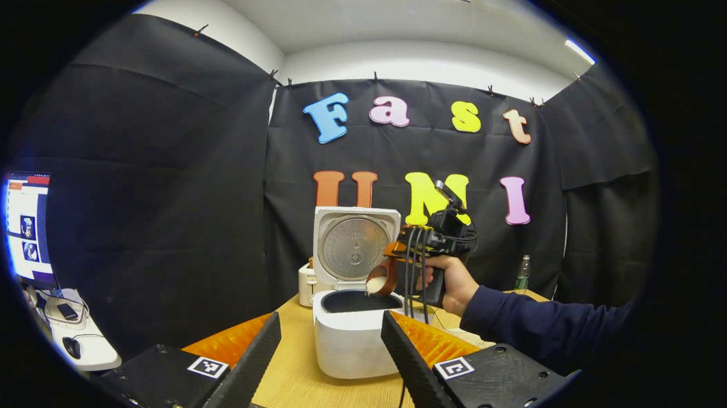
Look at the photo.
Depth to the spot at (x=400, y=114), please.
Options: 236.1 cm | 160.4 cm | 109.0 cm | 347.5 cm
109.0 cm
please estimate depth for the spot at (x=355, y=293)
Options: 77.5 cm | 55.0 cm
55.0 cm
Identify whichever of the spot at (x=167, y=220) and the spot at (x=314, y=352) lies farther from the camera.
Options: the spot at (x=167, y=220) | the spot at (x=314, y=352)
the spot at (x=167, y=220)
